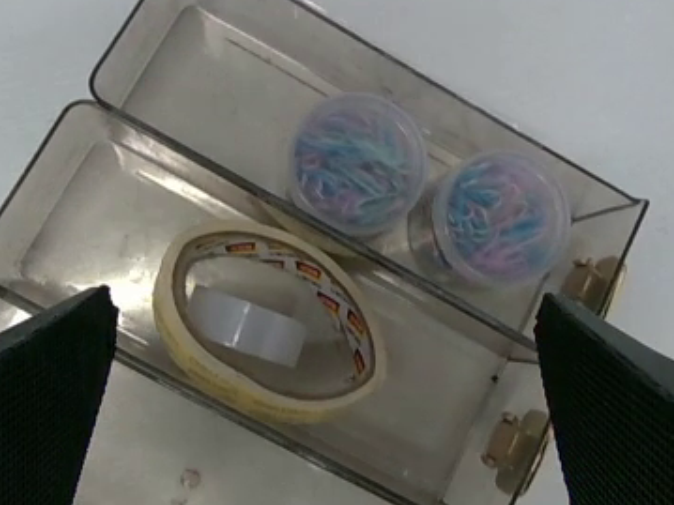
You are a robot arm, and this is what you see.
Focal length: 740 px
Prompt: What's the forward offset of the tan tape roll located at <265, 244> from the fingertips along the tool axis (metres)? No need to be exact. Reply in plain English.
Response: Along where the gripper points, the separation between its tips and the tan tape roll located at <265, 244> is 0.12 m.

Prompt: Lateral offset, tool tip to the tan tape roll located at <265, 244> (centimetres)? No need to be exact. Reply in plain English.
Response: Lining my fingers up with the tan tape roll located at <265, 244> takes a sideways move of 3 cm left.

